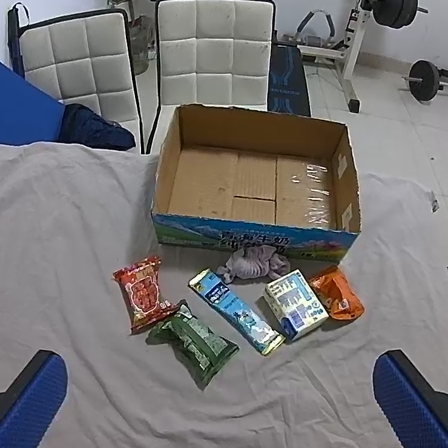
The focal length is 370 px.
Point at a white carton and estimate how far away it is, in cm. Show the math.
Location: (294, 304)
Edge pixels: (280, 277), (310, 331)
Apparent span = √((310 − 280)² + (331 − 277)²) = 62 px
Actual span ≈ 8.9 cm
Distance = focal length × actual span ÷ apparent span = 370 × 8.9 ÷ 62 = 53.1 cm
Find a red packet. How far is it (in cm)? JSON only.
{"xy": [144, 293], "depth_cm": 52.4}
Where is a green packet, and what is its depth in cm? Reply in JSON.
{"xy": [194, 344], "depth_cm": 48.1}
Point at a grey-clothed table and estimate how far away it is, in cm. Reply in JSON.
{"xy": [5, 256], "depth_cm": 54.4}
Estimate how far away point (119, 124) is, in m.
1.15
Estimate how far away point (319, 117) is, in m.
1.87
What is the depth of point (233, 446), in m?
0.42
